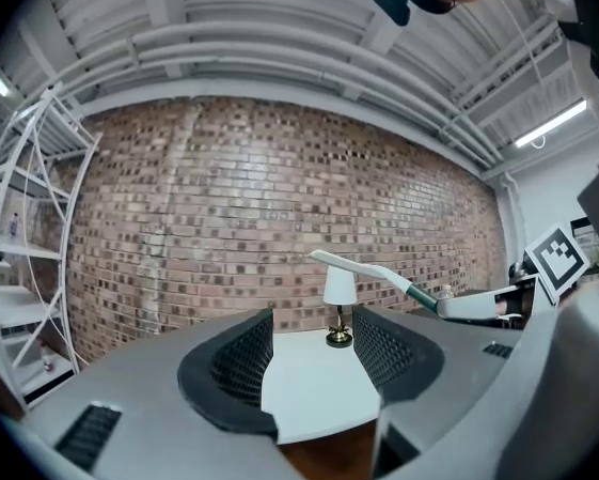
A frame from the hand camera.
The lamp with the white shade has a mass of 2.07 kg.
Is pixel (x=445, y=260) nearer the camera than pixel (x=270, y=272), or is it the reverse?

Pixel (x=270, y=272).

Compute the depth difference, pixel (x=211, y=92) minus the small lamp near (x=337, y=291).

~25.9 centimeters.

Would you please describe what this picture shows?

A wide-angle view past a gripper's grey and black jaws shows a lamp with a white shade on a white surface, with a brick wall behind it, white shelving or steps on the left and a black-and-white square marker on the right.

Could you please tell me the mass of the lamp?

2.07 kg

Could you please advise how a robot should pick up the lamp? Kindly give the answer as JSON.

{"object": "lamp", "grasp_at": "the dark stem or base below the shade", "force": "gentle but firm", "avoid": "squeezing or denting the white shade", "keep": "upright while lifting"}

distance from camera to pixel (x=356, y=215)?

~102.7 centimeters.

